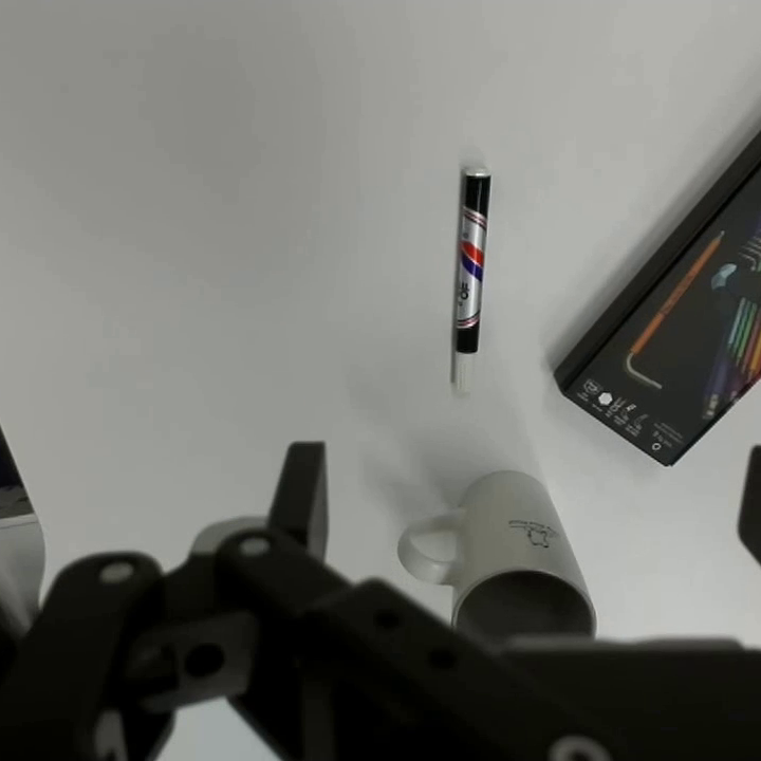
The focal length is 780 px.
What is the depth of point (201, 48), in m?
0.459
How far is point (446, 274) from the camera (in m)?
0.502
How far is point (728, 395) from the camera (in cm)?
48.8
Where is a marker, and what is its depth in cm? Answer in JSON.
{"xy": [477, 178], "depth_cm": 46.7}
